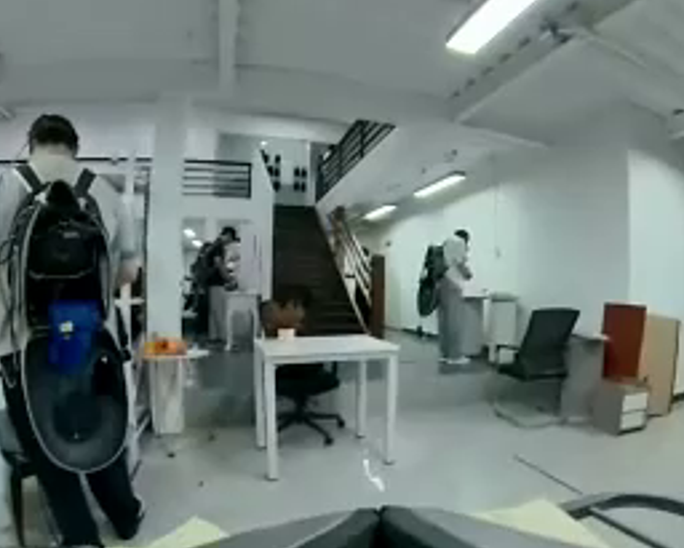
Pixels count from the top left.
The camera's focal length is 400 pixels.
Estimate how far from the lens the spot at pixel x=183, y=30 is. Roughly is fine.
2.6 m
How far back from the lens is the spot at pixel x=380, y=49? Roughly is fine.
2.9 m
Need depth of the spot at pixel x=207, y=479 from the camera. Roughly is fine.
2.1 m
